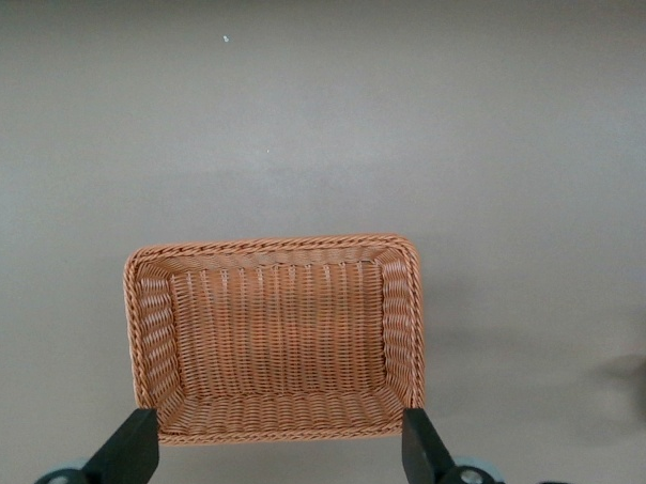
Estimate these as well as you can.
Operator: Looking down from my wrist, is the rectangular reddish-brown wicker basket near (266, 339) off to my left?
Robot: yes
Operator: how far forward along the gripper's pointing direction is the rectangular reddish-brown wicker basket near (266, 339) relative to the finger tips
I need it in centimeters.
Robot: 37.4
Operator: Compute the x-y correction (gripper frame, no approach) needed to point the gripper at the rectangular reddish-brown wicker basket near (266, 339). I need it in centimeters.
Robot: left: 4.3, down: 7.3
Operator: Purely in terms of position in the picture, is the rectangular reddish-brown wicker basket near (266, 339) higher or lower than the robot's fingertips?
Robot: higher
